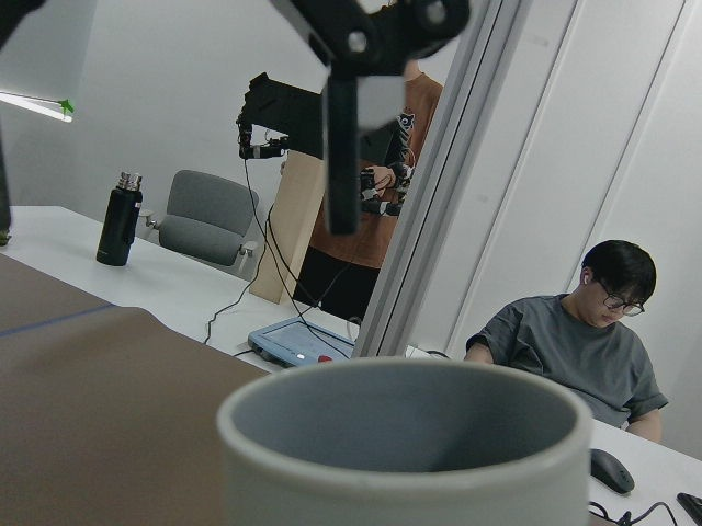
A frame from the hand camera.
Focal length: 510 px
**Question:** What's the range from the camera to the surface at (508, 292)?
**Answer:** around 2.5 meters

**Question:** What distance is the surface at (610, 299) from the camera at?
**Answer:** around 1.5 meters

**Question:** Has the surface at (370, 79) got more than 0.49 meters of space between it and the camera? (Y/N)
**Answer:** N

